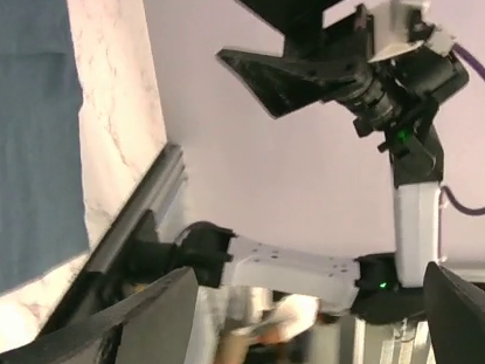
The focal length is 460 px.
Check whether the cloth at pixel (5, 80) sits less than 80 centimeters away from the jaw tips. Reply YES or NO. YES.
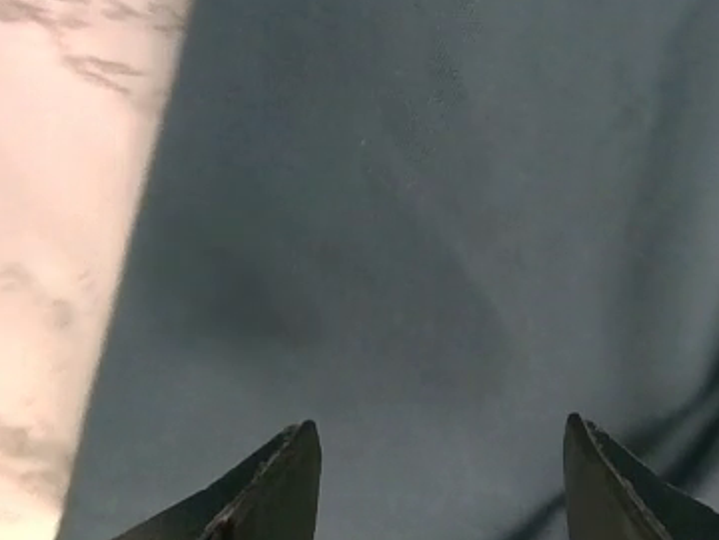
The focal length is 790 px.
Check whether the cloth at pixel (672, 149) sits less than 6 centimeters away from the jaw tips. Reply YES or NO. NO.
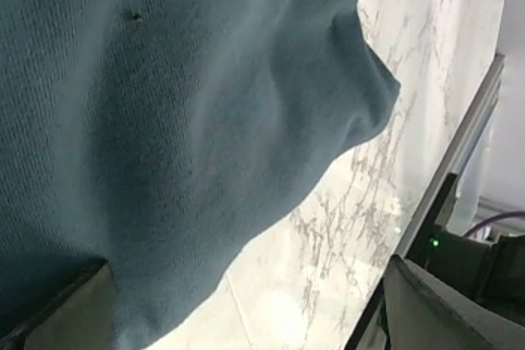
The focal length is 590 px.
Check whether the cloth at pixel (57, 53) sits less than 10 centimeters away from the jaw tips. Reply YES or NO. YES.
